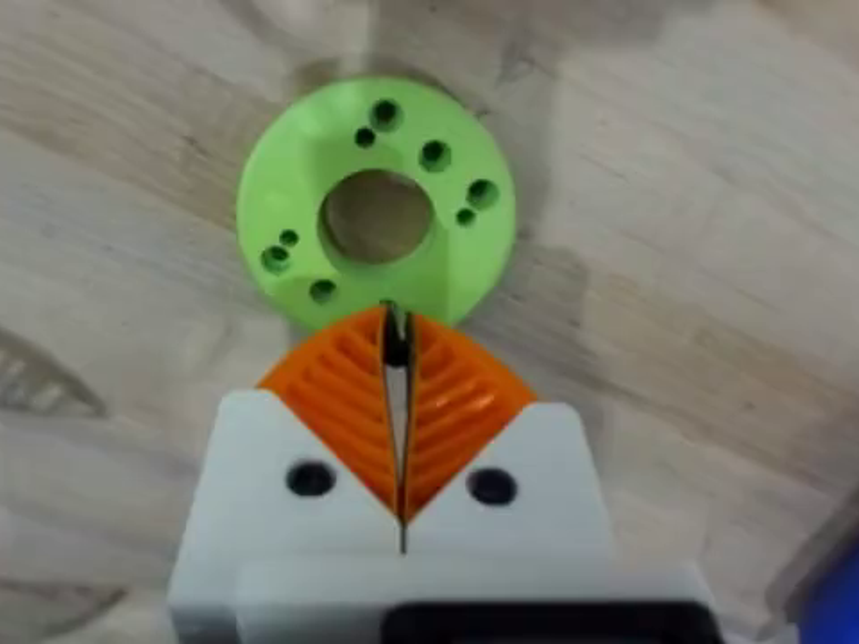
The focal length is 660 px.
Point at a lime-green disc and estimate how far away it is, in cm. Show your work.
Location: (369, 124)
Edge pixels: (238, 207), (514, 196)
Size in the image = √((514 - 238)² + (207 - 196)²) = 276 px
Real size ≈ 8.8 cm
Depth = focal length · real size / size in the image = 660 · 8.8 / 276 = 21.0 cm
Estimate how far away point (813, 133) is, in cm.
22.4
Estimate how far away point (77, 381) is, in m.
0.26
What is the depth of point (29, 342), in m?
0.25
